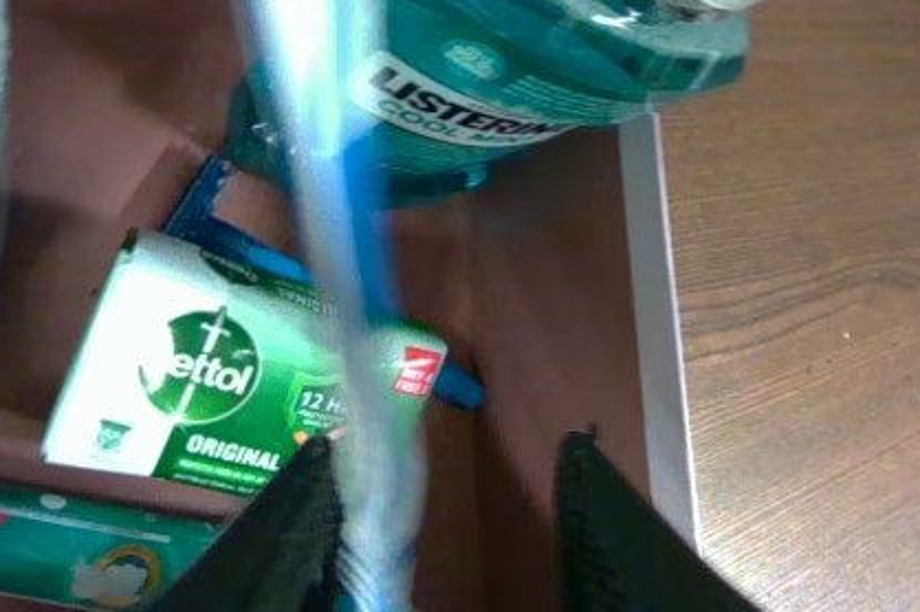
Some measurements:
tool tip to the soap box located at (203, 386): 96 millimeters
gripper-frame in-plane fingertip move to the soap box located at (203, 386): left: 59 millimeters, down: 39 millimeters
